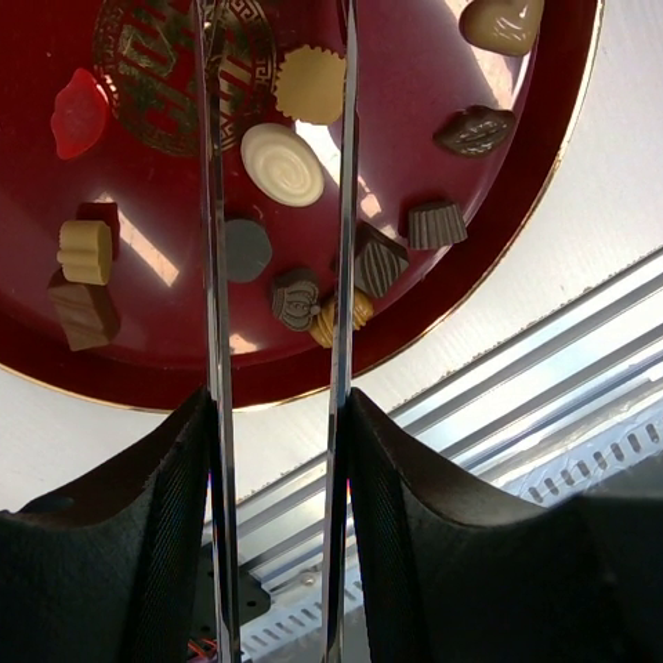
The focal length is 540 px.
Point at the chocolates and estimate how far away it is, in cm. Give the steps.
Location: (282, 165)
Edges: (247, 130), (316, 200)
Apparent size = sqrt((316 - 247)**2 + (200 - 130)**2) = 98 px
Real size ~ 3.9 cm
Distance from the camera = focal length * real size / apparent size = 540 * 3.9 / 98 = 21.5 cm
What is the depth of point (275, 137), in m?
0.215
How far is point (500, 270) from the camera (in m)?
0.266
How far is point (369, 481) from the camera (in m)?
0.098
